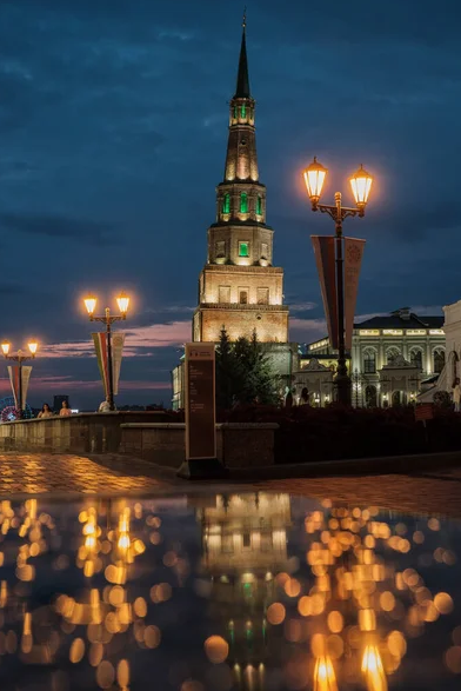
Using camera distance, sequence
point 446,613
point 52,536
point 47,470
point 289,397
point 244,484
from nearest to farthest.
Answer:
point 446,613 < point 52,536 < point 244,484 < point 47,470 < point 289,397

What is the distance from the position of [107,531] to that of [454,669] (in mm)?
5089

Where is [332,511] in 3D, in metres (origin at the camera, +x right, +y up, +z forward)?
(1.26, -2.05, 9.77)

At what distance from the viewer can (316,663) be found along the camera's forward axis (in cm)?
395

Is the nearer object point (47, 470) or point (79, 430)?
point (47, 470)

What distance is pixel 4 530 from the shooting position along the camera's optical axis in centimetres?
844

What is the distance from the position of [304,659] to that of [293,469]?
10785 millimetres

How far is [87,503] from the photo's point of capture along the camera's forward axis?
11.0m

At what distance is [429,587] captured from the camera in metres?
5.56

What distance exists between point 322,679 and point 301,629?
2.72 ft

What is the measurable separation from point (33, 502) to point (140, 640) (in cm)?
722

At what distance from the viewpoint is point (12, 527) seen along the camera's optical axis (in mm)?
8601

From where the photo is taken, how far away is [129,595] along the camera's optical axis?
543cm

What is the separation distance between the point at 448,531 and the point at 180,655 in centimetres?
468

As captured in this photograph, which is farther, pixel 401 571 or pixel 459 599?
pixel 401 571

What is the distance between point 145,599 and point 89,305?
72.4 feet

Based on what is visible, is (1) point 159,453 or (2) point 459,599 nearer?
(2) point 459,599

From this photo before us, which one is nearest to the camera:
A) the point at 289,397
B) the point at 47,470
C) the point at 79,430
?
the point at 47,470

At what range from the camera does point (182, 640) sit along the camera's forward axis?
4324mm

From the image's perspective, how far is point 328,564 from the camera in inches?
253

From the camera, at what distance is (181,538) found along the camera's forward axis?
25.6 feet

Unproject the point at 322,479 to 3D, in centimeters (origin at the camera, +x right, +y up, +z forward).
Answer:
(166, -242, 1426)

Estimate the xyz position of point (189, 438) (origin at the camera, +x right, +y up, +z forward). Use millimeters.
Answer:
(-725, -1660, 14136)
